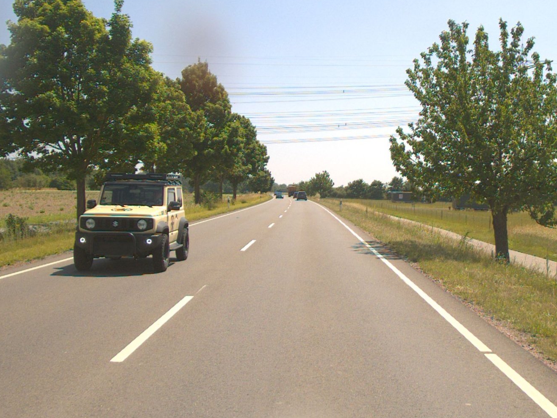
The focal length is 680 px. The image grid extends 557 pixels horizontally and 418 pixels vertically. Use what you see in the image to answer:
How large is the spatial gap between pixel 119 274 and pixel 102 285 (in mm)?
1569

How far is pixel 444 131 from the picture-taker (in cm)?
1924

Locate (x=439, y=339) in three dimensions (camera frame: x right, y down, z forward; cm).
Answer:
(168, 131, 712)

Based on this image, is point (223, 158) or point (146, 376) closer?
point (146, 376)

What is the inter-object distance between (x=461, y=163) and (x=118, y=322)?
13629mm

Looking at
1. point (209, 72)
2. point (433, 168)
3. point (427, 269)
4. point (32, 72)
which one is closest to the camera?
point (427, 269)

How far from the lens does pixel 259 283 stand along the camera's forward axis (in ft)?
37.5

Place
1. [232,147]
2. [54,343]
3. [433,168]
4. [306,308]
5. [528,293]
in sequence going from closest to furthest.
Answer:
[54,343]
[306,308]
[528,293]
[433,168]
[232,147]

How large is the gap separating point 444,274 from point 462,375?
7.31 meters

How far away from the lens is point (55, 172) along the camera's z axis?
98.3ft

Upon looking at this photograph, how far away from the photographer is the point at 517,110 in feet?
62.9

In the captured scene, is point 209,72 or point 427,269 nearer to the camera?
point 427,269

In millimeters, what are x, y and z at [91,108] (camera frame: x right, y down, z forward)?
(-7086, -3650, 26444)

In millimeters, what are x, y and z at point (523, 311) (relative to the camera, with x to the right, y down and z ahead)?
(3272, 1305, 8968)

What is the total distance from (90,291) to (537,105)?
14.1 meters

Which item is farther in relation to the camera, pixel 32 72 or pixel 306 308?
pixel 32 72

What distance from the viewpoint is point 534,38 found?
19478mm

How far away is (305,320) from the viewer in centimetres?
822

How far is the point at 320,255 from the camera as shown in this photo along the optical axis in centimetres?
1664

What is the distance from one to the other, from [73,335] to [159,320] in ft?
3.50

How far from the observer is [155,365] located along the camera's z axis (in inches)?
243

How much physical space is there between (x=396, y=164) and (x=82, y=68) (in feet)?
42.2

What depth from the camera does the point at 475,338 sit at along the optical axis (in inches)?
283
